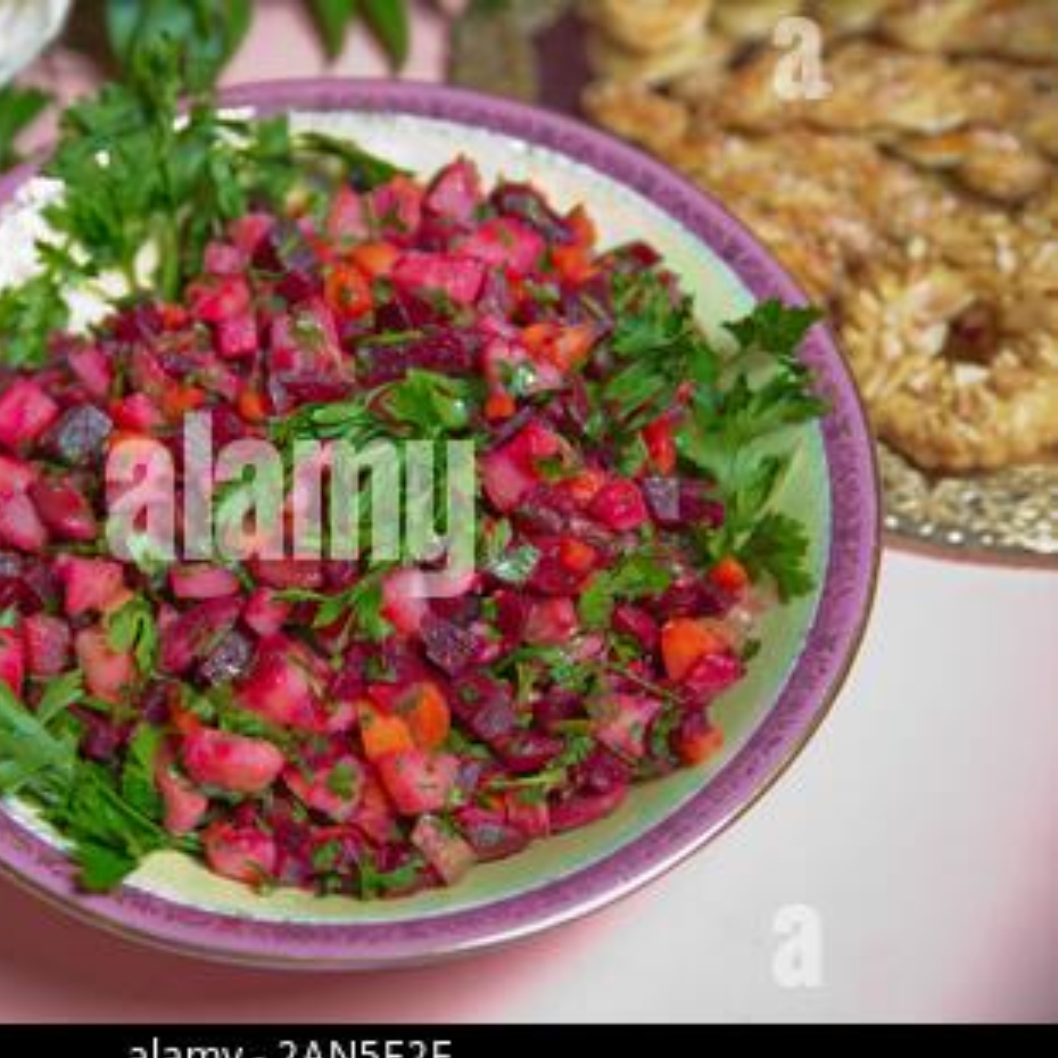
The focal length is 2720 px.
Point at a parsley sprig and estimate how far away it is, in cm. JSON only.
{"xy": [718, 414], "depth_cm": 62.9}
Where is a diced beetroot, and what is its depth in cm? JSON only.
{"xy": [230, 762], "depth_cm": 58.3}
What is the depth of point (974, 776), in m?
0.658
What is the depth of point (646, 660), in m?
0.611
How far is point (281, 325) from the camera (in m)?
0.632
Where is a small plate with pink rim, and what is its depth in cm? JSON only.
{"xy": [308, 923], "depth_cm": 57.2}
